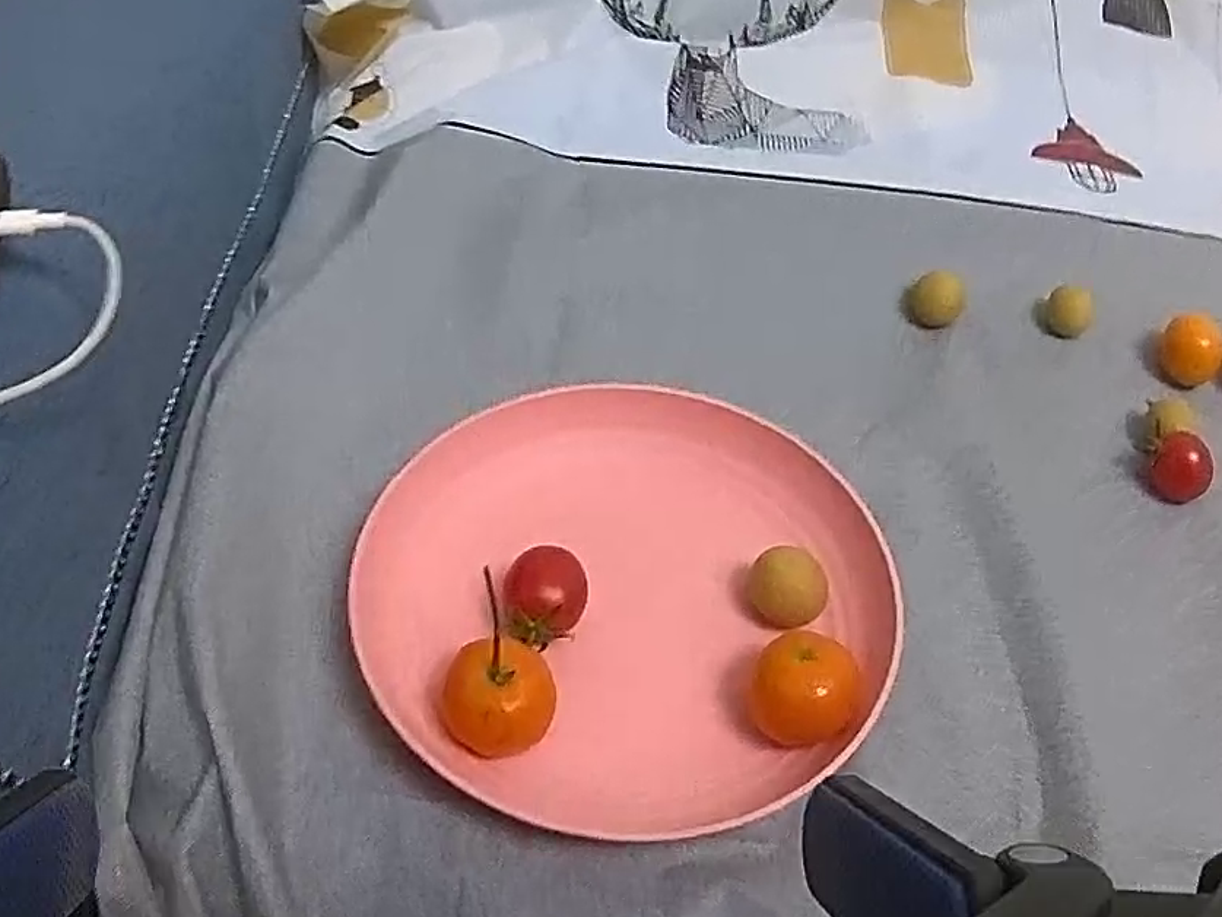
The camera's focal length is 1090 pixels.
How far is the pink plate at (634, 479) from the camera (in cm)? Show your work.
Real size: about 20.1 cm
Edge pixels: (348, 613), (901, 613)
Size in the image = 901 - 348 = 553 px
Distance from the camera = focal length * real size / size in the image = 1090 * 20.1 / 553 = 39.6 cm
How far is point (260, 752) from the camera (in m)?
0.36
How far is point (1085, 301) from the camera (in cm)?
48.4
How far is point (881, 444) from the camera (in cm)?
45.7
